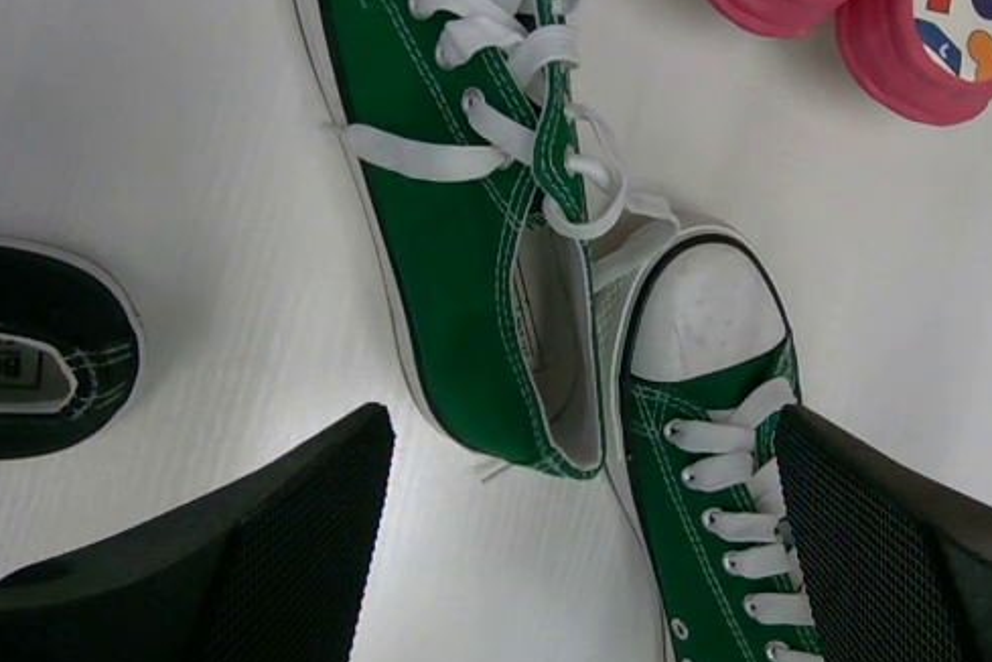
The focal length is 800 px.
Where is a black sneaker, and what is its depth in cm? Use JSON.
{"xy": [45, 338], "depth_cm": 19.1}
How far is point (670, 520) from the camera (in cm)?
30.0
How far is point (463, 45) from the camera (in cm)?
22.7
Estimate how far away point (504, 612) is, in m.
0.320
